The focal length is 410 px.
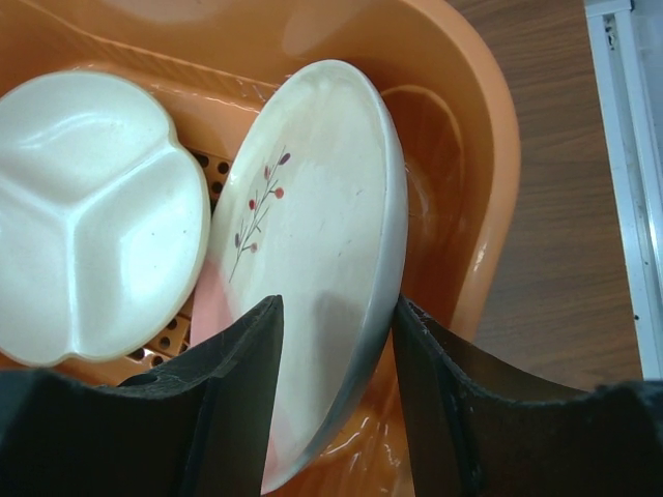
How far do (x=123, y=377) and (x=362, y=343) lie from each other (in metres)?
0.260

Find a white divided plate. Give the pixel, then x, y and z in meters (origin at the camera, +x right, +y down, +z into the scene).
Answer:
(93, 207), at (-0.172, -0.033, 0.283)

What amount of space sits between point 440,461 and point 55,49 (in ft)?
1.204

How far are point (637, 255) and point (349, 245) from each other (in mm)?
247

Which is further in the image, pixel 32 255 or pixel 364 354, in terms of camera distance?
pixel 32 255

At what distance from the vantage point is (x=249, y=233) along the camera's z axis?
243mm

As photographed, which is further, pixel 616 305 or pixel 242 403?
pixel 616 305

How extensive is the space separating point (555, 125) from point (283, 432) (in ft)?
0.890

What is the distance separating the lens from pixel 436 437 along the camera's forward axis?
8.1cm

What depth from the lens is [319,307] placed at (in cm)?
17.2

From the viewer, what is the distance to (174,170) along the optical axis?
10.69 inches

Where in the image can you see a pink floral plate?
(311, 228)

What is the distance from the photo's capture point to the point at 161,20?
233mm

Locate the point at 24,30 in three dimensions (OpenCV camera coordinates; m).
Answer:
(-0.217, -0.154, 0.277)

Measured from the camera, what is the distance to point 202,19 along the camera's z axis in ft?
0.712

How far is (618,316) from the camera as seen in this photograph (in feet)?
0.907

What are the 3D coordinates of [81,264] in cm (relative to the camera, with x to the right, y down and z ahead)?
(-18.1, 0.7, 28.2)

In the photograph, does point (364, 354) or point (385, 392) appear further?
point (385, 392)

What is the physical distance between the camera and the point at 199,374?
7.8 centimetres
